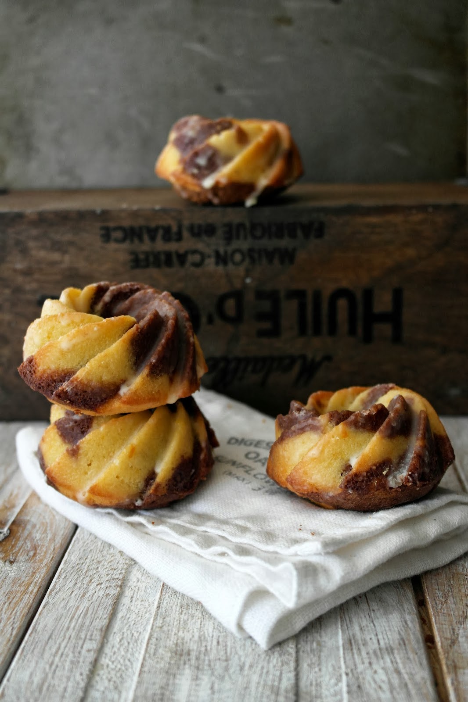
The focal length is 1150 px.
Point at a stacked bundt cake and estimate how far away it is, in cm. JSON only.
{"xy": [119, 396], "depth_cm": 51.3}
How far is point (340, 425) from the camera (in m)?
0.508
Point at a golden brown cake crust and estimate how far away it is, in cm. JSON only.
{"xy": [112, 349], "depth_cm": 51.0}
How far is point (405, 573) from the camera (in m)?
0.503
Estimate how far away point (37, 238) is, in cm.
67.8
